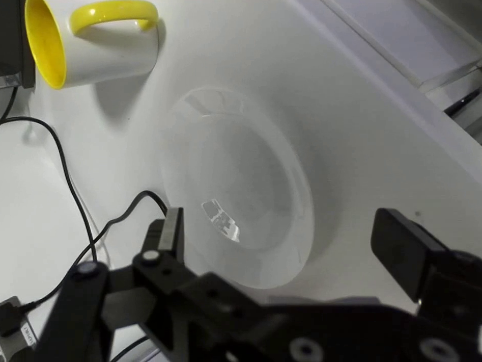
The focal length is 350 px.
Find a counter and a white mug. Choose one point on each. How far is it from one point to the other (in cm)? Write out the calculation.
Counter: pixel (361, 163), depth ~ 22.7 cm
White mug: pixel (116, 53), depth ~ 31.6 cm
Gap across the image ~ 21.0 cm
Depth gap = 31.6 - 22.7 = 8.9 cm
Straight-line distance = sqrt(gap across the image**2 + depth gap**2) = sqrt(21.0**2 + 8.9**2) = 22.8 cm
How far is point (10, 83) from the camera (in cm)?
63.1
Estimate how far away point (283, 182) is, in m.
0.28
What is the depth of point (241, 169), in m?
0.31
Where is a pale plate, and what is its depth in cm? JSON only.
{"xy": [238, 173], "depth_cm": 31.2}
